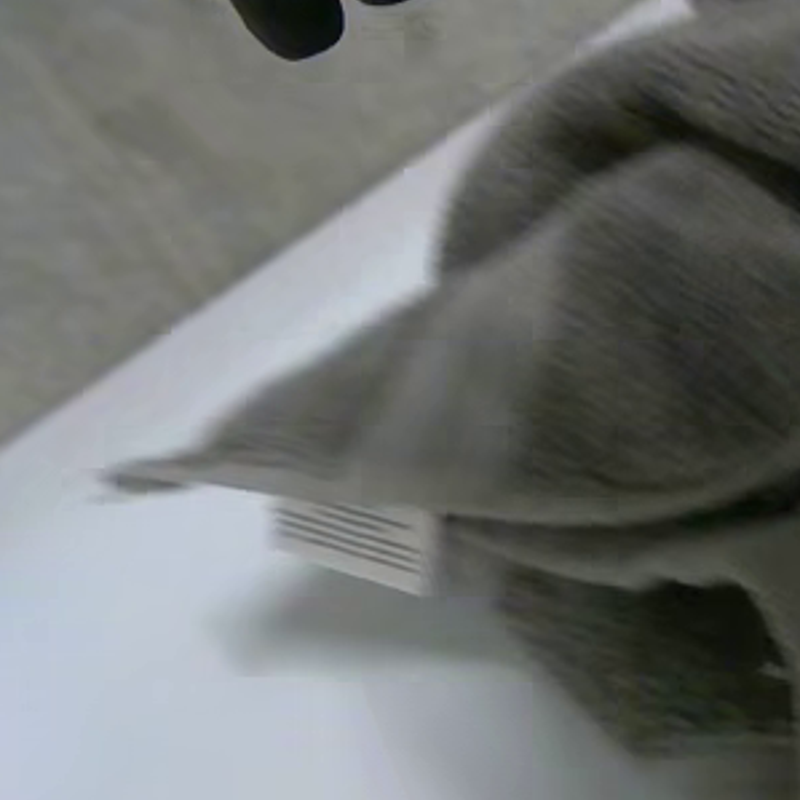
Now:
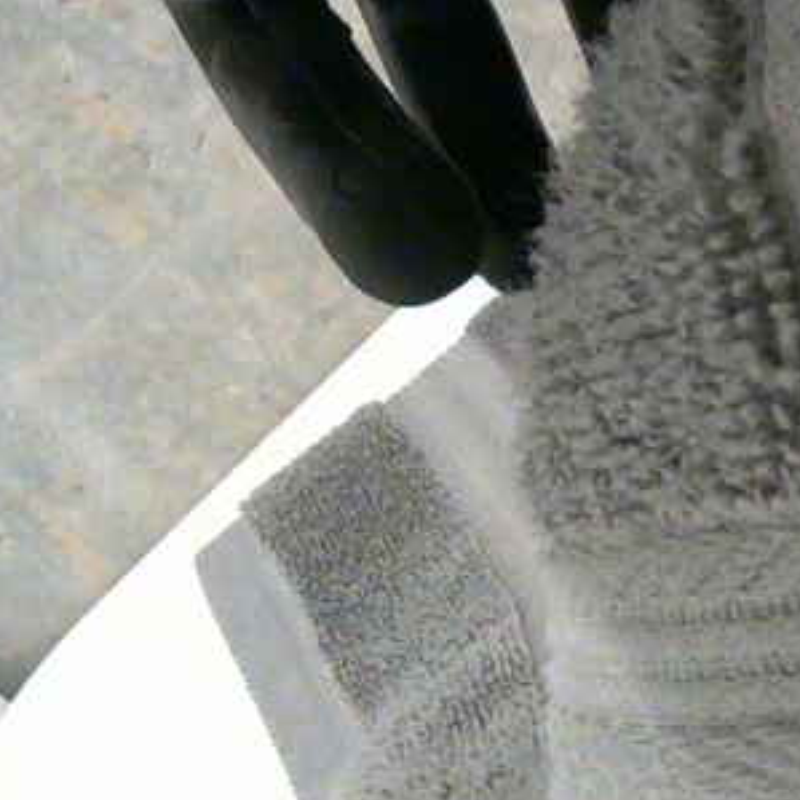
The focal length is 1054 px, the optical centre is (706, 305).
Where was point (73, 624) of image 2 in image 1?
out of view
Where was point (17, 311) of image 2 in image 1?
out of view
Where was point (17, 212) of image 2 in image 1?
out of view
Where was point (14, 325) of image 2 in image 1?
out of view
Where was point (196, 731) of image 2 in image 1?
out of view
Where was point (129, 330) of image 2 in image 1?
out of view
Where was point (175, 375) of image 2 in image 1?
out of view
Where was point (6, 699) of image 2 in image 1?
out of view
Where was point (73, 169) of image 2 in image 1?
out of view
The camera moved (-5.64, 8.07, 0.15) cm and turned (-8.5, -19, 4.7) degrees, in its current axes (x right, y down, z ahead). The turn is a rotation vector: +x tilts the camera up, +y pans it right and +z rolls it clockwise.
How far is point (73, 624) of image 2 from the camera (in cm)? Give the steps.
Same point in image 1: out of view, so can't triangulate
Estimated depth ≈ 62.8 cm
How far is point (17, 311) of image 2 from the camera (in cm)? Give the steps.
Same point in image 1: out of view, so can't triangulate
Estimated depth ≈ 59.0 cm
